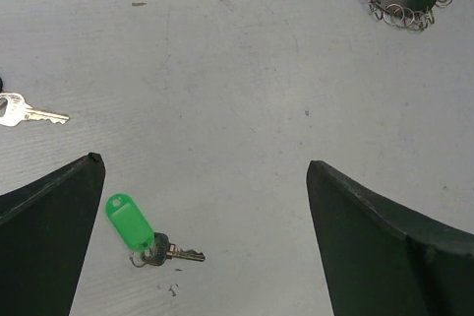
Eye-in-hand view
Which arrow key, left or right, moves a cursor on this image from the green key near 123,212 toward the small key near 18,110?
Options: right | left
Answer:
left
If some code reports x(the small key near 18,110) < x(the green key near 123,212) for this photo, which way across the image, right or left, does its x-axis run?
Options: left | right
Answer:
right
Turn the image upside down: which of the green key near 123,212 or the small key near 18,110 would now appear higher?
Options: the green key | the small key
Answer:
the green key
